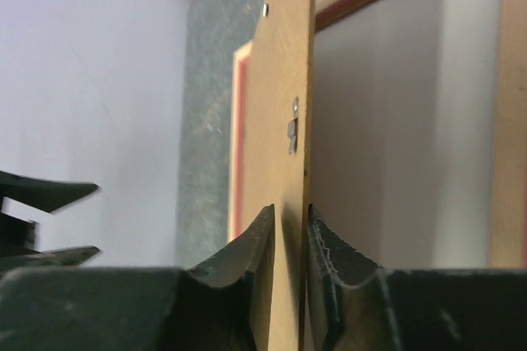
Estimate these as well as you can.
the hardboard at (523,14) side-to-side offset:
Right: 12.0 cm.
